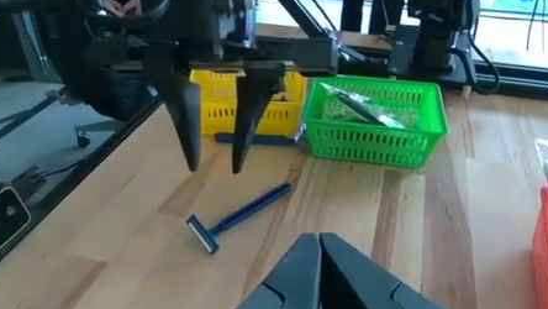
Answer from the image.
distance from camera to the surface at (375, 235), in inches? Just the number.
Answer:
14.6
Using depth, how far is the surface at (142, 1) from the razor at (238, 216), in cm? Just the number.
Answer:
21.2
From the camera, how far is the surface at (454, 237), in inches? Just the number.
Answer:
14.4
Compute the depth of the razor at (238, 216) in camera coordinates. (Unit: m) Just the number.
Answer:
0.384
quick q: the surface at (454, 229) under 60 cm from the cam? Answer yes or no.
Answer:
yes
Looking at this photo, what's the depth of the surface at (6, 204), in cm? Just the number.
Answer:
35.7
